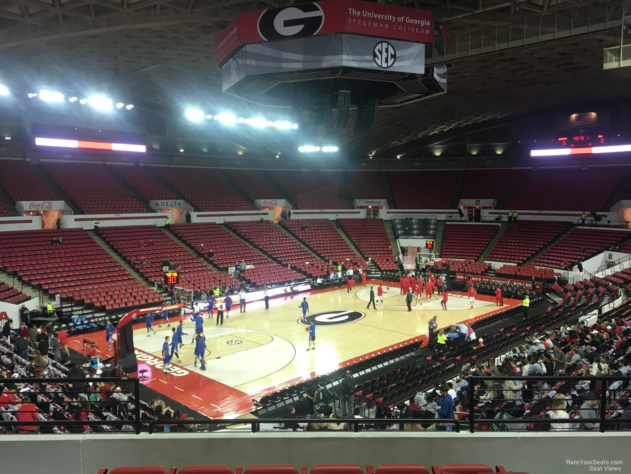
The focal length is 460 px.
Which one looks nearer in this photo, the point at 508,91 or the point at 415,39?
the point at 415,39

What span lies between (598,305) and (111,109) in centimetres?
2781

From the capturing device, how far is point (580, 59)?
77.2 ft

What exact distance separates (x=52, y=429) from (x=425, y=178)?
4261cm

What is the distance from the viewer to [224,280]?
2705 centimetres

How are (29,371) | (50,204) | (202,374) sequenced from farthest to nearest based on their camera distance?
(50,204) > (202,374) > (29,371)

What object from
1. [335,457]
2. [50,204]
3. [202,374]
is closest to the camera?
[335,457]

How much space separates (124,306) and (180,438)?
1933 centimetres

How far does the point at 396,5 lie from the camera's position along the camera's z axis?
15039 mm

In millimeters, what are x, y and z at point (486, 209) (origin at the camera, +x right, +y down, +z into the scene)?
(15721, -2541, 41906)

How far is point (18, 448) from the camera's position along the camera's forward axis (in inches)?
171

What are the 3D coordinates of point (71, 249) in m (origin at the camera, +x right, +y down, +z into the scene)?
(-13.54, 0.70, 25.36)

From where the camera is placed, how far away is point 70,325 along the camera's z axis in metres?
19.8

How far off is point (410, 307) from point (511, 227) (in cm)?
1872

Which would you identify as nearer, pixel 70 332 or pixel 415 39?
pixel 415 39

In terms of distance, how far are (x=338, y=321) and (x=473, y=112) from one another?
72.4 ft

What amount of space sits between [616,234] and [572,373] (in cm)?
2558

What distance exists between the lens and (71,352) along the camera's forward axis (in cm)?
1605

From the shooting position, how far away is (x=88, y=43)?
61.6ft

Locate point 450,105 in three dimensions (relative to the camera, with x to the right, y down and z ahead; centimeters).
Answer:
(959, -930, 3244)

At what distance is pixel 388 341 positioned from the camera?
18.2 meters

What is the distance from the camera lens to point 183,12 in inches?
627

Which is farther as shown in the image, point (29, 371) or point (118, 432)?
point (29, 371)
